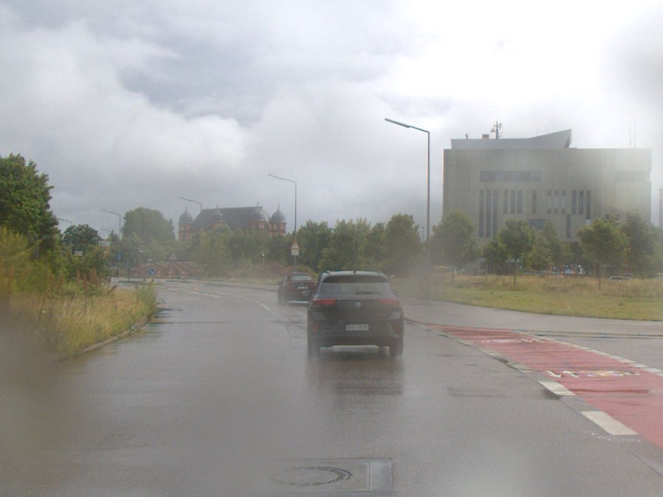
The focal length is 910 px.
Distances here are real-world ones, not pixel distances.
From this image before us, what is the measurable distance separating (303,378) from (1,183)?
67.2m

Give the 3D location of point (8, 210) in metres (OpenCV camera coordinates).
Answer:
(-27.62, -3.10, 81.19)

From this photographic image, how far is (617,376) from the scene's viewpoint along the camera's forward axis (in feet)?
43.2

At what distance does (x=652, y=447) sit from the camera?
303 inches

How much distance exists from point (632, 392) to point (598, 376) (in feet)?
5.69

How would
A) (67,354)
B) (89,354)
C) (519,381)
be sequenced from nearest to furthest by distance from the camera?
1. (519,381)
2. (67,354)
3. (89,354)

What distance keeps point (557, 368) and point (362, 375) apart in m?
3.43

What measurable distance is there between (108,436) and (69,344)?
382 inches

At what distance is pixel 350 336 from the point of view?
625 inches

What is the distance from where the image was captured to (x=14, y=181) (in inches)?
3162

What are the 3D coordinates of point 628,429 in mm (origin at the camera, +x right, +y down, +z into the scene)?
(2887, 1677, 8627)

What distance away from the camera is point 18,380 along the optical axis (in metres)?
14.8

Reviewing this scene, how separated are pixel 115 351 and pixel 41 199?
60.7m

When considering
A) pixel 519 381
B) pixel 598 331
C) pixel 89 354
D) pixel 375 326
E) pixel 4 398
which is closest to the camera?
pixel 519 381

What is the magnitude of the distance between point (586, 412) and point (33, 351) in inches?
385

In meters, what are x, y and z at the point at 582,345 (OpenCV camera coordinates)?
(5.28, 1.94, 18.81)

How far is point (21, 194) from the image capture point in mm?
79276

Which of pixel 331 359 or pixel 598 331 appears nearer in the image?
pixel 331 359

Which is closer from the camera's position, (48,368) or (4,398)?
(4,398)

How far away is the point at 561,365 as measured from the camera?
49.1 feet

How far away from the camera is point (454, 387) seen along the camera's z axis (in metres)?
16.0

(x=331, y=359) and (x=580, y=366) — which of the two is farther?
(x=331, y=359)

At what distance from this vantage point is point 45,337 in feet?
56.1
